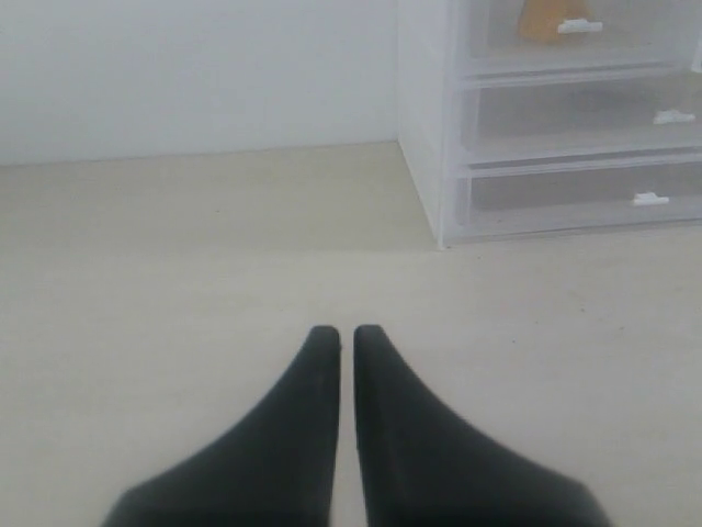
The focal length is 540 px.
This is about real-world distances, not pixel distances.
What's the distance between the point at column 670, row 121 and the point at column 595, row 482? Reply in plain English.
The point at column 595, row 482 lies at a distance from the point at column 670, row 121 of about 0.292m.
what's the real distance the point at column 387, row 223 to the point at column 428, row 187
Reply in plain English.
Straight-line distance, the point at column 387, row 223 to the point at column 428, row 187: 0.052m.
Between the point at column 275, row 355 and the point at column 428, row 187, which is nearer the lens? Reply in plain English.
Between the point at column 428, row 187 and the point at column 275, row 355, the lens is nearest to the point at column 275, row 355.
Compare the depth of the point at column 442, row 227 and the point at column 271, row 455. Which is farther? Reply in plain English.
Given the point at column 442, row 227 and the point at column 271, row 455, the farther one from the lens is the point at column 442, row 227.
i need the depth for the point at column 387, row 223
Reply in plain English.
Along the camera's viewing axis, the point at column 387, row 223 is 0.518m out.
